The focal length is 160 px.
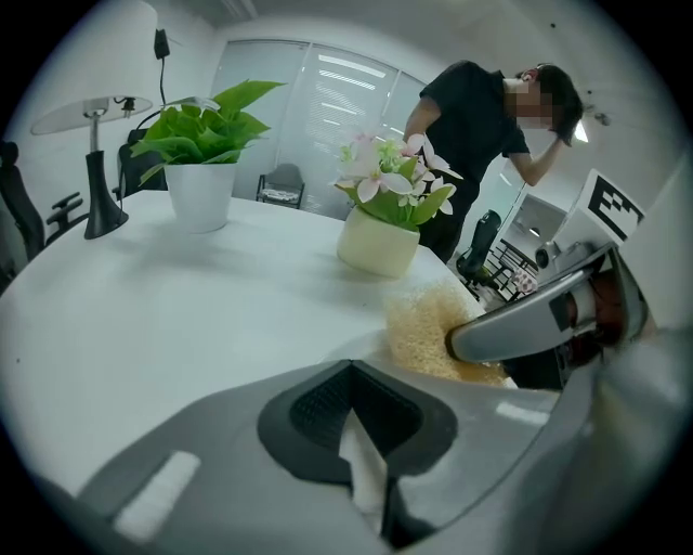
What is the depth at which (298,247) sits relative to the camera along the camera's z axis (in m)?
0.233

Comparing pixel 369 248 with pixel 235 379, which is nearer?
pixel 235 379

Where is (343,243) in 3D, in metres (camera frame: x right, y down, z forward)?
(-0.007, -0.051, 0.231)

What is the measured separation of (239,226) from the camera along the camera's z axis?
0.757ft

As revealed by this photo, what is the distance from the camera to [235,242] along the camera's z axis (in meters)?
0.195

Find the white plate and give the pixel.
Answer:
[363, 477]

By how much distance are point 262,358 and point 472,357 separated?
13.8 centimetres

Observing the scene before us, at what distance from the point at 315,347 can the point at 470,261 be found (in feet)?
6.818

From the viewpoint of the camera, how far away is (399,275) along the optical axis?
0.248 metres

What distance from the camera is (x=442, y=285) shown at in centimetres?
11.1

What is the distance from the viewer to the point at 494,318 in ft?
0.248

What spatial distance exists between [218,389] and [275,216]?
1.002 feet

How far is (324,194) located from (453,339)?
2.216 metres

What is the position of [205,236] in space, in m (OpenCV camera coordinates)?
(-0.200, -0.059, 0.181)

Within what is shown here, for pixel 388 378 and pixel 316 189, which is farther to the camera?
pixel 316 189

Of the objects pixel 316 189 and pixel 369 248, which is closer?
pixel 369 248

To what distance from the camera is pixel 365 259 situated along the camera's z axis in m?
0.225

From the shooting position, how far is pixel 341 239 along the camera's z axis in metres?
0.236
